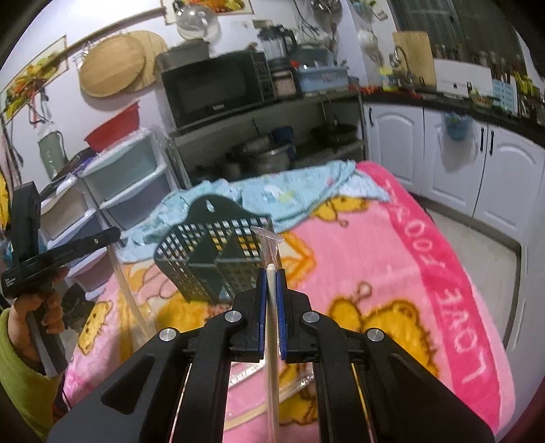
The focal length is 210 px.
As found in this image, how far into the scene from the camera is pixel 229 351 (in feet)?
0.214

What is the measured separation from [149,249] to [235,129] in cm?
91.3

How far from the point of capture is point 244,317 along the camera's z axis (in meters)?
0.081

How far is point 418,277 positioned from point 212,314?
0.334m

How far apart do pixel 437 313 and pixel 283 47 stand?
3.804ft

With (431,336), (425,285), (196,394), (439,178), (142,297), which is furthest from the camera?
(439,178)

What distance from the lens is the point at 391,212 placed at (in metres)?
0.391

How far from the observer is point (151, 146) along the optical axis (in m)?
0.698

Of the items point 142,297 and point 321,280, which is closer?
point 321,280

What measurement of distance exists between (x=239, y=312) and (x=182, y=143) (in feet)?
2.506

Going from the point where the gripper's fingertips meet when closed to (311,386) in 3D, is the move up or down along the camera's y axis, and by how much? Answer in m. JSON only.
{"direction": "down", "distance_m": 0.154}

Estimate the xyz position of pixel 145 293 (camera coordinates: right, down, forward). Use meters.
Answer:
(-0.268, 0.149, 0.375)

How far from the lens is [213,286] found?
29.8cm

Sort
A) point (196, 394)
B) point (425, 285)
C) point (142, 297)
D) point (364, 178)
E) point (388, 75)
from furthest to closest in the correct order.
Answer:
1. point (388, 75)
2. point (364, 178)
3. point (142, 297)
4. point (425, 285)
5. point (196, 394)

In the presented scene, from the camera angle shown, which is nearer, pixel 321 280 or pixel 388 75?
pixel 321 280

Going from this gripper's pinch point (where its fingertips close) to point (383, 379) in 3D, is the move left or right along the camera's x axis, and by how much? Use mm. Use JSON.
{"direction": "right", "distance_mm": 34}

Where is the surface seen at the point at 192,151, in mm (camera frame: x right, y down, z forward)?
(-437, -406, 1068)

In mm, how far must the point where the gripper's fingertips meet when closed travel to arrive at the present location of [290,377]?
169

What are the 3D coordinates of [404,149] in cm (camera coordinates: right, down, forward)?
(84.7, -46.8, 106.3)

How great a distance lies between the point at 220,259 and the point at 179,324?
16.4 centimetres

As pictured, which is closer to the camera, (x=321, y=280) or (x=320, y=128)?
(x=321, y=280)

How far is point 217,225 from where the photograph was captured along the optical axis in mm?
311

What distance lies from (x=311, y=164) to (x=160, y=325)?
1029 mm

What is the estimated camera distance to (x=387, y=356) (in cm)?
5.4

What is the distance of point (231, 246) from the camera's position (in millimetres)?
291

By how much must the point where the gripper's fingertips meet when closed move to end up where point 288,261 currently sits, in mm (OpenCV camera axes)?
(30, 30, 237)

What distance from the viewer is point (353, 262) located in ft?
1.067
